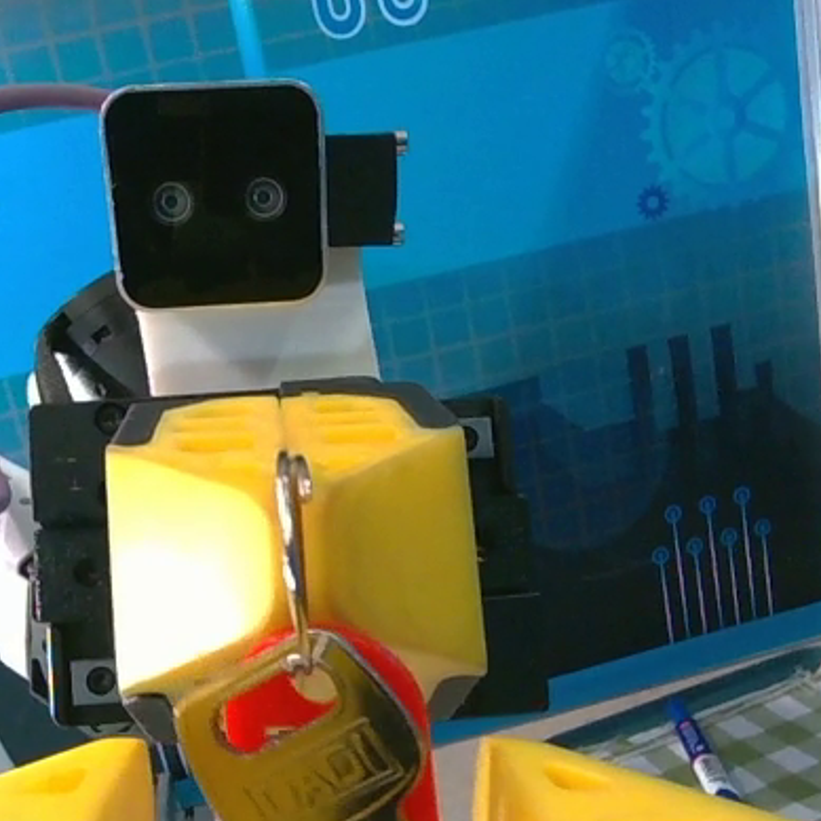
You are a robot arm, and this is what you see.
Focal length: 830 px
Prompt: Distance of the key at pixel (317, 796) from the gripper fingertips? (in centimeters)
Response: 0.9 centimeters

